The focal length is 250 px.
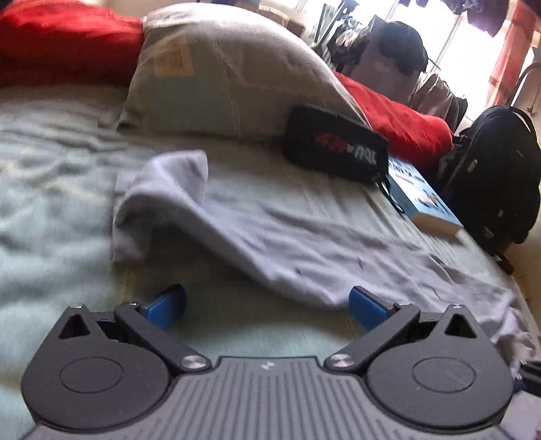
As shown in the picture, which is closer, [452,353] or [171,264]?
[452,353]

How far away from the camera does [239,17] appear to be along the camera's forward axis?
1.243 feet

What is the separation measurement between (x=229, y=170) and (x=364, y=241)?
0.167 metres

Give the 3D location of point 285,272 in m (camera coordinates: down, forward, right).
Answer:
(0.031, 0.178, 0.013)

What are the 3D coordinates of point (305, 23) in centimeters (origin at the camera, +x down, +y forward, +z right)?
(-164.5, 151.7, 30.8)

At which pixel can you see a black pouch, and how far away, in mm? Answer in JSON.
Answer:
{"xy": [335, 149], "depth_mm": 363}

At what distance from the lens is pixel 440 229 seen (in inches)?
16.23

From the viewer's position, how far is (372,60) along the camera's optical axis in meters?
1.293

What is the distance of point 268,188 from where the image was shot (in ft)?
0.894

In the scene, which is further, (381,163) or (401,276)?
(381,163)

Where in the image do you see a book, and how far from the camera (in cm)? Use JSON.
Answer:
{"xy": [426, 200], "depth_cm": 44.6}

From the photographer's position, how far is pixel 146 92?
0.868ft

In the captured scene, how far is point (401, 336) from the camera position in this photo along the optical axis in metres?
0.071

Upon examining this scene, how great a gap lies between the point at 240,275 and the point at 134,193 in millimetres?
87

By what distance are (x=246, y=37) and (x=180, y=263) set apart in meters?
0.373

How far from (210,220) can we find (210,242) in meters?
0.014

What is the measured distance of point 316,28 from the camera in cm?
142.8

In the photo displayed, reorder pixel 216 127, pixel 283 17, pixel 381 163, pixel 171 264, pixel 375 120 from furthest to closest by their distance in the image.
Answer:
pixel 283 17 > pixel 375 120 > pixel 381 163 > pixel 216 127 > pixel 171 264

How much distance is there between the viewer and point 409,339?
7.7cm

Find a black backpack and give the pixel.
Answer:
[497,176]

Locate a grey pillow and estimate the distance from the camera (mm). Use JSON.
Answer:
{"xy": [230, 68], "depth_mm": 299}
